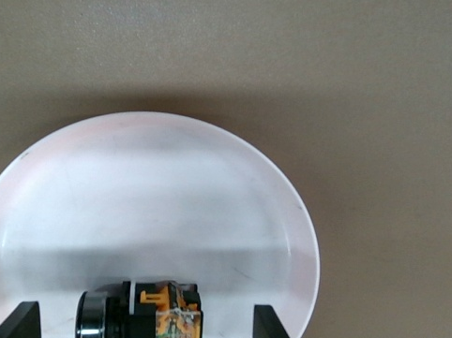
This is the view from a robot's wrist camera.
Operator: Tell me how to nudge the arm so it's aiming right at the plate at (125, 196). In centimetres, please.
Robot: left by 1.5; up by 4.8
Operator: How far ahead of the fingertips is the plate, measured along the gripper's pointing direction? In centimetres, please.
Robot: 3.8
